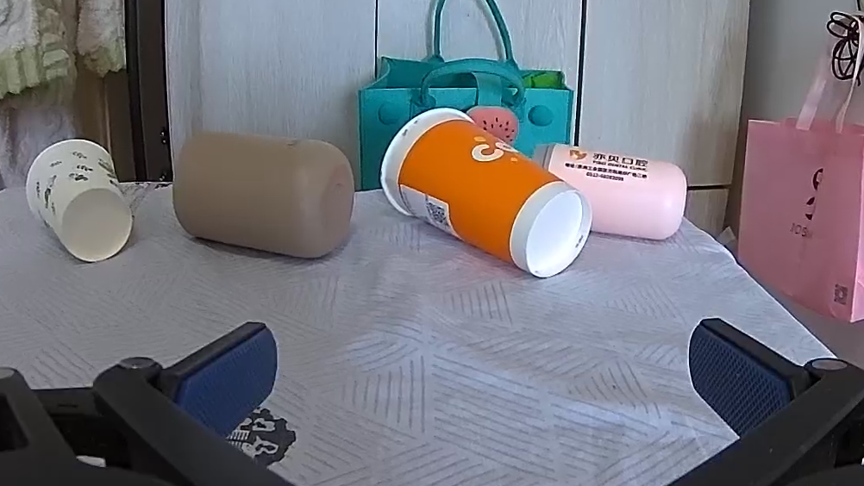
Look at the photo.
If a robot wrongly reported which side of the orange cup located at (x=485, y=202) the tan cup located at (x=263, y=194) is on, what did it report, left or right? right
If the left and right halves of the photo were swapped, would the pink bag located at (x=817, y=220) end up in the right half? no
